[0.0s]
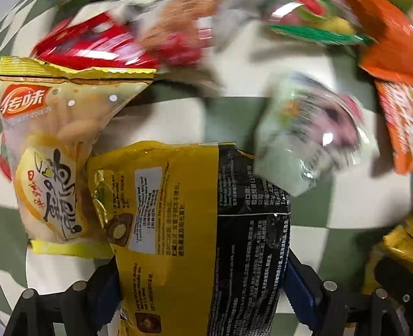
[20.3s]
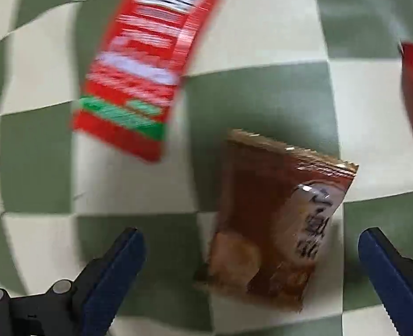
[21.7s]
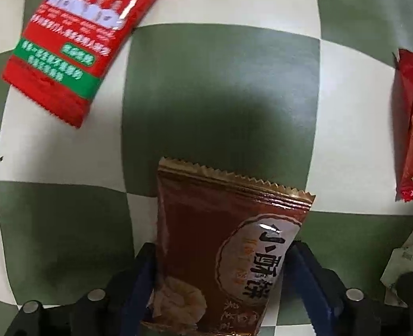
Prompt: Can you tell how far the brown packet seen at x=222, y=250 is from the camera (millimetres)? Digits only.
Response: 96

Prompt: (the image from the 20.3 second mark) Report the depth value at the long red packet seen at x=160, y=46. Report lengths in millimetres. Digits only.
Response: 125

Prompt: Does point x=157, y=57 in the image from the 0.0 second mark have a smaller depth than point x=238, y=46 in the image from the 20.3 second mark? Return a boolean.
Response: True

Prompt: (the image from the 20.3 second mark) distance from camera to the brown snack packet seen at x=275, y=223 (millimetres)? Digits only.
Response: 117

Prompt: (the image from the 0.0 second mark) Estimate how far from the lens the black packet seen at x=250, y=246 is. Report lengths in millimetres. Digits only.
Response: 72

